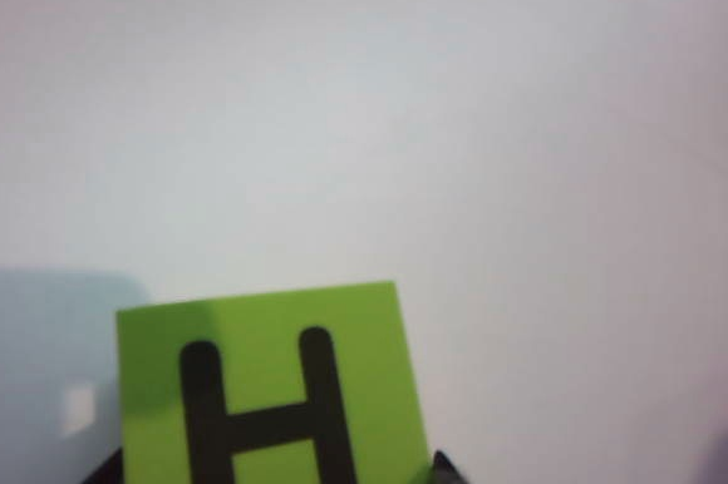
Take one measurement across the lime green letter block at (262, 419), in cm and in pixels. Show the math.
Real size ~ 4.7 cm
Opposite edges: (123, 426), (418, 412)
Size in the image = sqrt((418 - 123)**2 + (426 - 412)**2) = 295 px
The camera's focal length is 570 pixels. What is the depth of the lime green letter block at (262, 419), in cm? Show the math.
Distance = focal length * real size / size in the image = 570 * 4.7 / 295 = 9.1 cm
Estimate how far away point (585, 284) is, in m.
0.175
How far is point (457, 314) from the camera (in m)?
0.162
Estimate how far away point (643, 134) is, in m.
0.196
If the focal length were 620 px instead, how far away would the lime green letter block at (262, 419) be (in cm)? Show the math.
Distance = focal length * real size / size in the image = 620 * 4.7 / 295 = 9.9 cm
